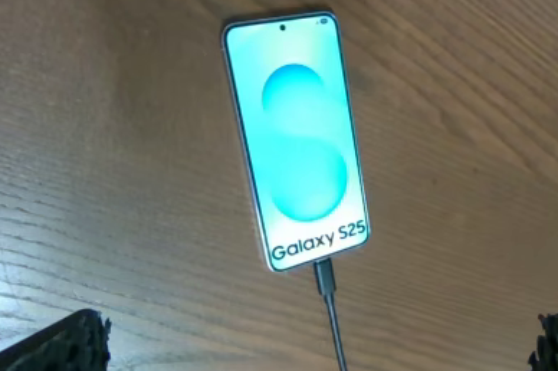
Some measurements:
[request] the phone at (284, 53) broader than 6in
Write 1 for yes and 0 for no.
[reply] 0
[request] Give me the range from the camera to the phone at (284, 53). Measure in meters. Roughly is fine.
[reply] The camera is 0.26m from the phone at (284, 53).
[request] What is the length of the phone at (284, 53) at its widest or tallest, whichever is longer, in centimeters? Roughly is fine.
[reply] Estimated 14cm.
